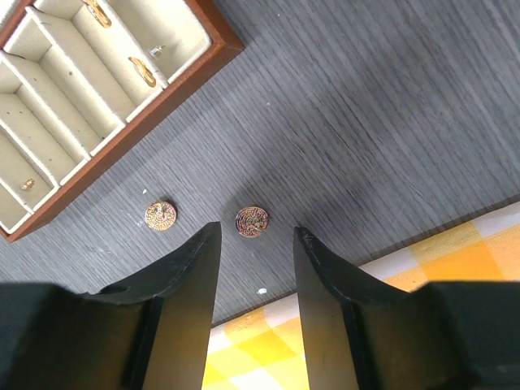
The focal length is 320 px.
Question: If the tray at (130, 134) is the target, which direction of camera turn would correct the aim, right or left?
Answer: Left

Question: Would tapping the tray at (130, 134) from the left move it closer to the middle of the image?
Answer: Yes

